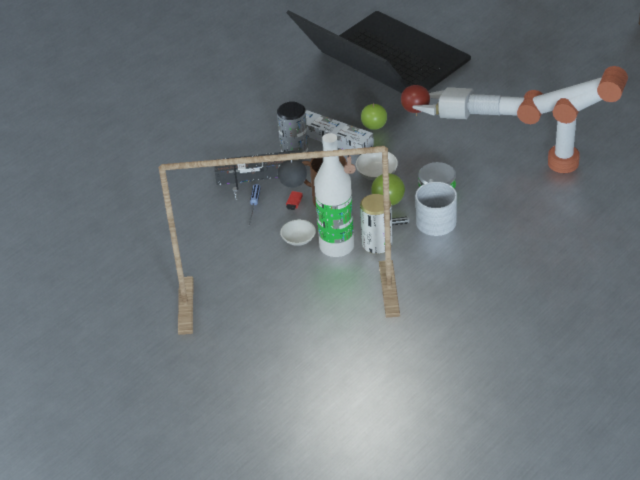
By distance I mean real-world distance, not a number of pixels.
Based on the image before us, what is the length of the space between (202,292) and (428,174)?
23.09 inches

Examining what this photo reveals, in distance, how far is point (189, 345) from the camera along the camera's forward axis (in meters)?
2.88

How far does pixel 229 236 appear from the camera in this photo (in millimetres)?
3111

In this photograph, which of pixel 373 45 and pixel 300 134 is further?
pixel 373 45

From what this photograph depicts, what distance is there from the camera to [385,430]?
8.834 feet

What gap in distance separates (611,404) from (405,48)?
4.005 feet

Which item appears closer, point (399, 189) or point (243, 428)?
point (243, 428)

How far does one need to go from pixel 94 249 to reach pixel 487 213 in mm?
872

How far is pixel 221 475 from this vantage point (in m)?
2.64

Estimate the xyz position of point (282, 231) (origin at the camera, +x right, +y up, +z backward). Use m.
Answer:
(-0.082, 0.019, -3.083)

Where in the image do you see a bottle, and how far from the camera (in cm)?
(334,204), 294.0 cm

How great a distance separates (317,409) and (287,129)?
2.513ft

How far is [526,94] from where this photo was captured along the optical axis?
3.18 m

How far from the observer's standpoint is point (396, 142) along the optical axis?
331.4cm

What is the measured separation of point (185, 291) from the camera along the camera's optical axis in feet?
9.60

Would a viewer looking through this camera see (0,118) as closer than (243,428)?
No

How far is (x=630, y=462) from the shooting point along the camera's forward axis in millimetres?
2606

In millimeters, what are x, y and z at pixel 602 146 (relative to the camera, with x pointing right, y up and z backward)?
(654, 217, -3262)
